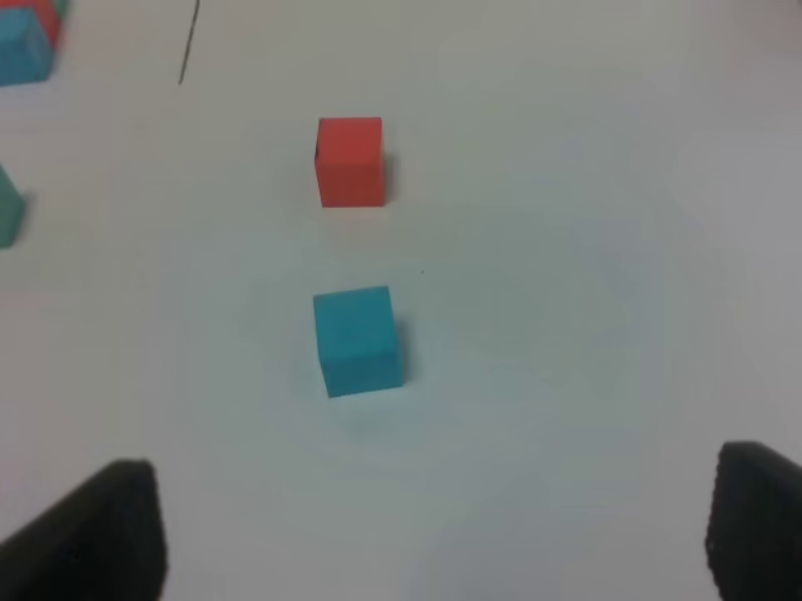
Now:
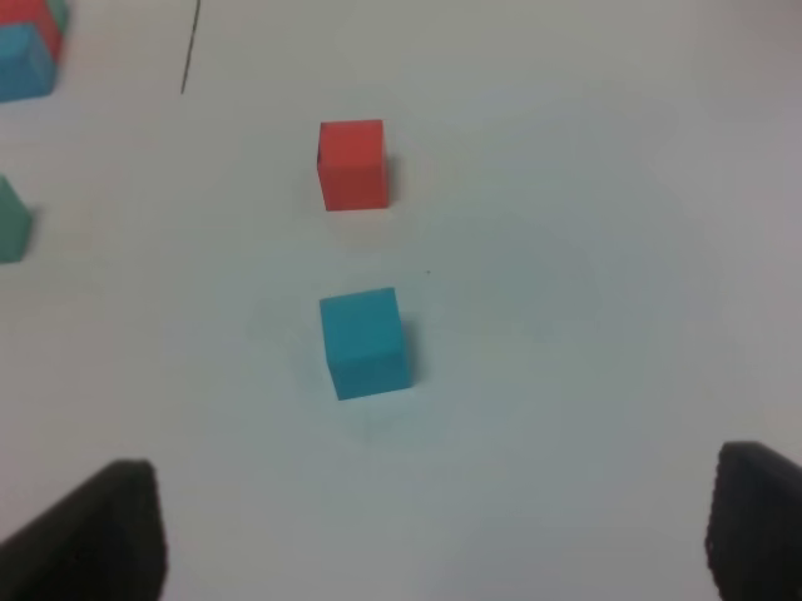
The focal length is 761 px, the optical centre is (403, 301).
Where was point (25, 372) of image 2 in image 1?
[13, 360]
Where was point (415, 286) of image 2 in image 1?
[409, 285]
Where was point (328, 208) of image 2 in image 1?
[324, 204]
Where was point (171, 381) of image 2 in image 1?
[160, 373]
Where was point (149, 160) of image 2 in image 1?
[145, 151]
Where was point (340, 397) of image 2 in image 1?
[330, 394]
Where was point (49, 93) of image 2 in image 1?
[46, 79]
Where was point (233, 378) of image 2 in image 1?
[224, 372]
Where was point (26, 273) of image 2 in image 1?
[17, 260]
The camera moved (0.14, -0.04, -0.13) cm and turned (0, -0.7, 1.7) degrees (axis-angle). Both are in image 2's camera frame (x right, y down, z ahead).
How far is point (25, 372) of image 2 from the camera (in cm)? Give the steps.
Same point in image 1: (13, 360)
Lens distortion: small
With the camera's turn undone = (13, 360) rotated by (0, 0.7, -1.7) degrees = (27, 371)
Parallax in x = 27 − 25 = 2 px, too small to triangulate
Depth by eye ≈ 42.7 cm
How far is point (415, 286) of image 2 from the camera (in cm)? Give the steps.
Same point in image 1: (409, 285)
Lens distortion: small
With the camera's turn undone = (409, 285) rotated by (0, 0.7, -1.7) degrees = (418, 285)
Parallax in x = 418 − 415 = 3 px, too small to triangulate
Depth by eye ≈ 44.5 cm
